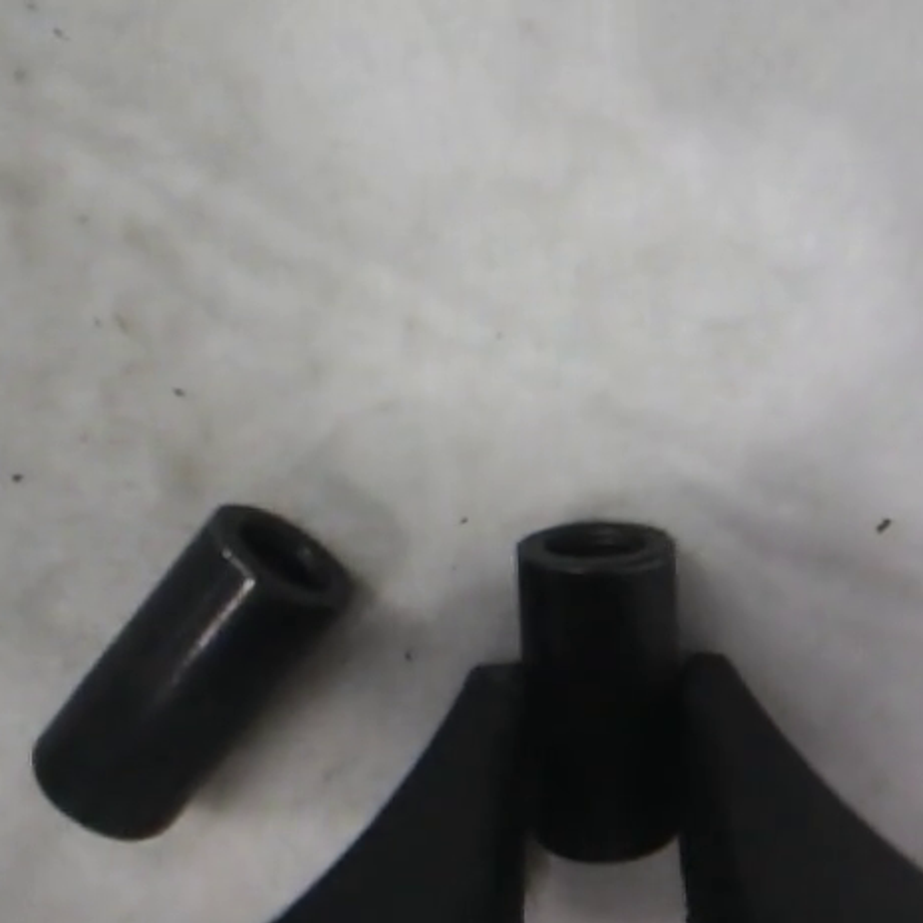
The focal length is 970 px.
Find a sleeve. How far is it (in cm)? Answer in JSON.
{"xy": [599, 620], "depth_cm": 10.4}
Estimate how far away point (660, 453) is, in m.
0.11
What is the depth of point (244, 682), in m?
0.11
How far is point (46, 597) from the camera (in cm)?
11.6
